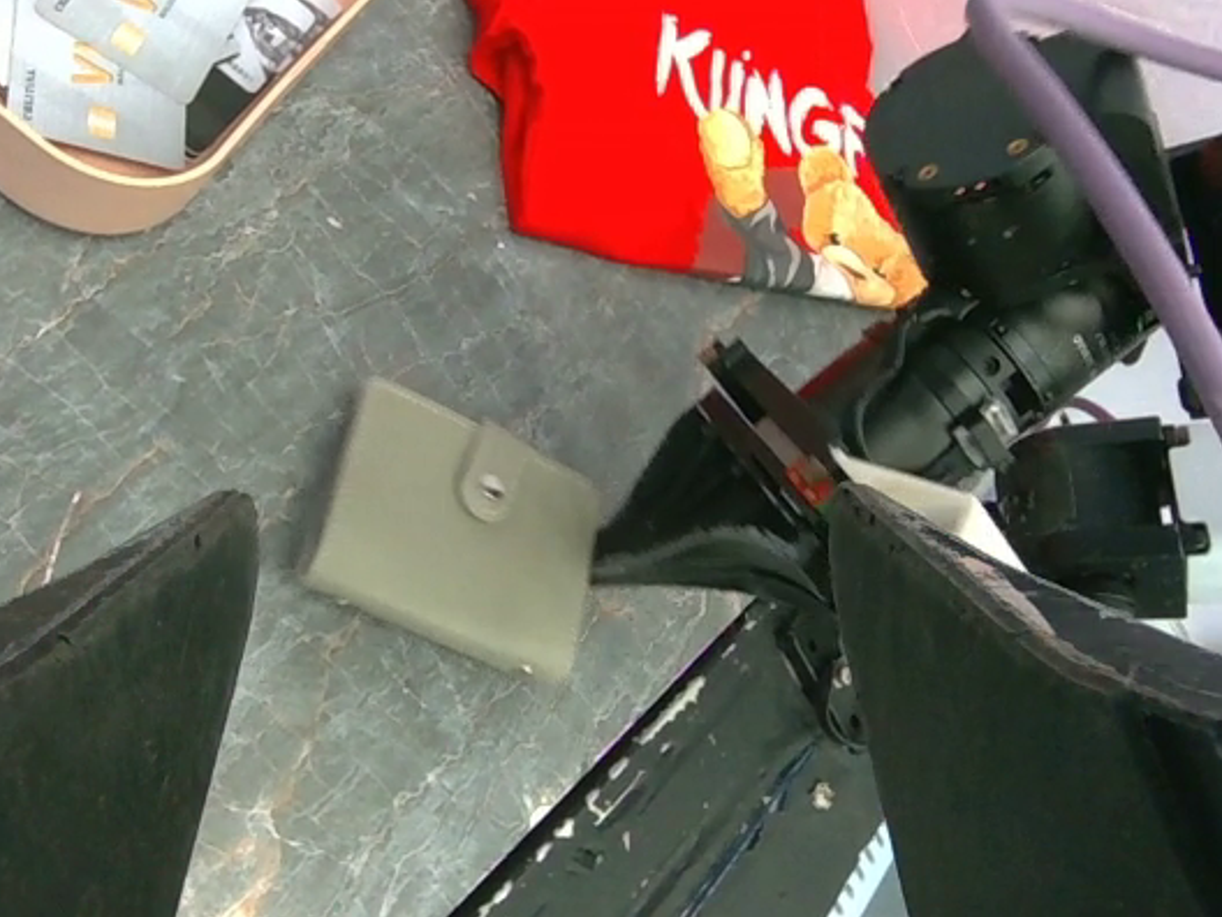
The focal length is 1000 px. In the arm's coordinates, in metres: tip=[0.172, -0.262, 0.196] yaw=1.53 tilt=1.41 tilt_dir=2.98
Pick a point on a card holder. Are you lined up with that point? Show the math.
Card holder: at (452, 552)
Going straight down, the gripper lands at: (140, 700)
Error right in the picture ≈ 0.093 m
Error up in the picture ≈ 0.058 m
Picture right, in the arm's axes = (cos(yaw), sin(yaw)) = (cos(1.53), sin(1.53)) = (0.041, 0.999)
Picture up, in the arm's axes = (-sin(yaw), cos(yaw)) = (-0.999, 0.041)
Move = error right × picture right + error up × picture up = 0.093 × (0.041, 0.999) + 0.058 × (-0.999, 0.041) = (-0.054, 0.095) m
Target = tip + move = (0.172, -0.262) + (-0.054, 0.095) = (0.118, -0.167) m
Distance to move = √((-0.054)² + 0.095²) = 0.109 m
Lined up (within 0.02 m)? 0.109 ≥ 0.02, so no
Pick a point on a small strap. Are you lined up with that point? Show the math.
Small strap: at (498, 455)
Going straight down, the gripper lands at: (140, 700)
Error right in the picture ≈ 0.107 m
Error up in the picture ≈ 0.097 m
Picture right, in the arm's axes = (cos(yaw), sin(yaw)) = (cos(1.53), sin(1.53)) = (0.041, 0.999)
Picture up, in the arm's axes = (-sin(yaw), cos(yaw)) = (-0.999, 0.041)
Move = error right × picture right + error up × picture up = 0.107 × (0.041, 0.999) + 0.097 × (-0.999, 0.041) = (-0.093, 0.111) m
Target = tip + move = (0.172, -0.262) + (-0.093, 0.111) = (0.079, -0.151) m
Distance to move = √((-0.093)² + 0.111²) = 0.145 m
Lined up (within 0.02 m)? 0.145 ≥ 0.02, so no
